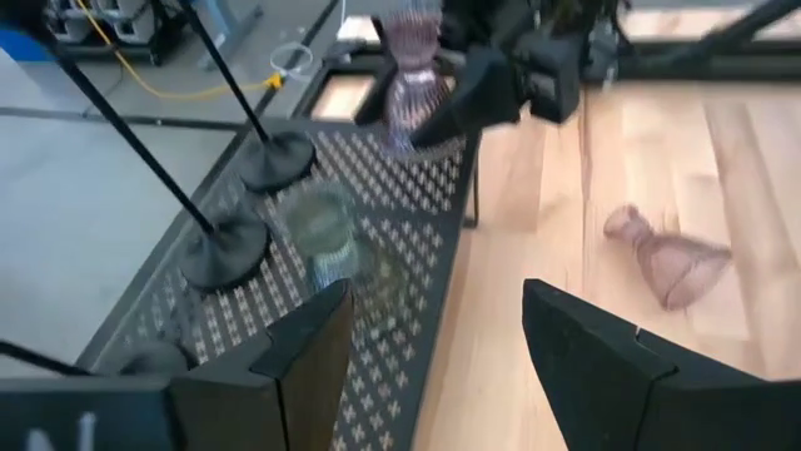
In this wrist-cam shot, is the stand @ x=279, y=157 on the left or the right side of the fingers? For the stand @ x=279, y=157, it's left.
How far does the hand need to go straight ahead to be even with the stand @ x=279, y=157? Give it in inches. Roughly 9.4 inches ahead of the tips.
